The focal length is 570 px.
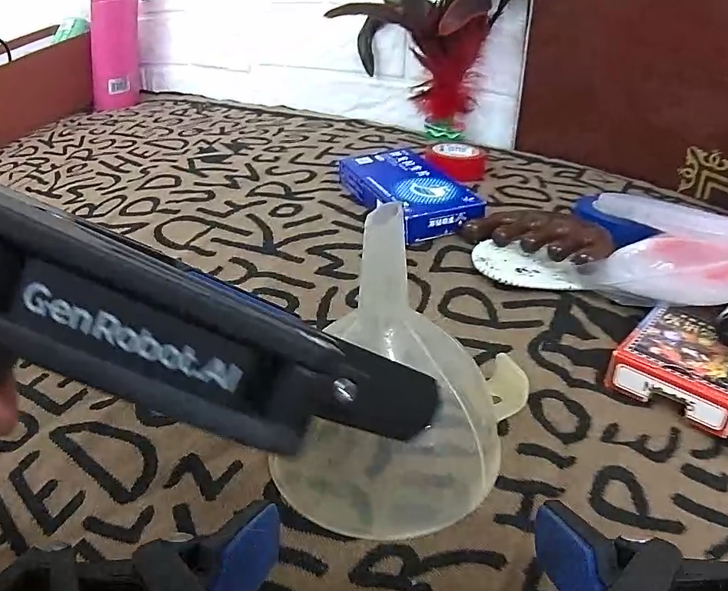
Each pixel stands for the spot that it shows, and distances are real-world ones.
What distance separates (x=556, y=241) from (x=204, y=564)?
27.0cm

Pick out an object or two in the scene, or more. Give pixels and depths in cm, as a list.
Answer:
- pink bottle (116,40): 64.7 cm

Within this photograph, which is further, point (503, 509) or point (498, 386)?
point (498, 386)

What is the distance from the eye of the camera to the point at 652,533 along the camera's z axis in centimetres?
17.3

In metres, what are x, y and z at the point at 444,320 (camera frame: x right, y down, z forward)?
(0.040, 0.012, 0.284)

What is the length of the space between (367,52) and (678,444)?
49.2cm

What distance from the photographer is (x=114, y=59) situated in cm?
65.9

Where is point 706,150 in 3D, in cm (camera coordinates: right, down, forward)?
(29.2, -13.6, 42.6)

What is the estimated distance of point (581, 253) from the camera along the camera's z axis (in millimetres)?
289

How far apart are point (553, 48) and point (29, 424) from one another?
48.3 centimetres

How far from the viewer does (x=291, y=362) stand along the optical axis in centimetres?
10.0

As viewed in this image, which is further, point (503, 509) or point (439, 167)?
point (439, 167)

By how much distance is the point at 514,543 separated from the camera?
0.573 ft

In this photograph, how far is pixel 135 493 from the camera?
0.194m

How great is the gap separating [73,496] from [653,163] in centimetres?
49.6

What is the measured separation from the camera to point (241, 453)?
213mm

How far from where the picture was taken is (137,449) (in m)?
0.213

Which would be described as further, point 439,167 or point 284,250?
point 439,167
